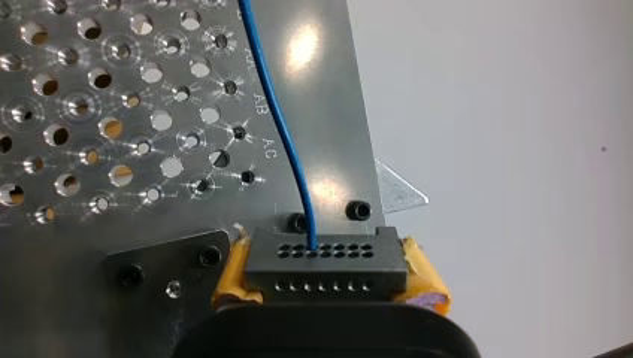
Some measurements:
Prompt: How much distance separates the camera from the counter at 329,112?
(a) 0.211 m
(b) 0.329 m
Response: a

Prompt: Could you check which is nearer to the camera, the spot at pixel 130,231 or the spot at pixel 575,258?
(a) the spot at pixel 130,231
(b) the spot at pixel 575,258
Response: a

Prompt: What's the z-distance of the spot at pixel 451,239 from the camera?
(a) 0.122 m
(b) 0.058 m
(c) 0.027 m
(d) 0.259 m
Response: d

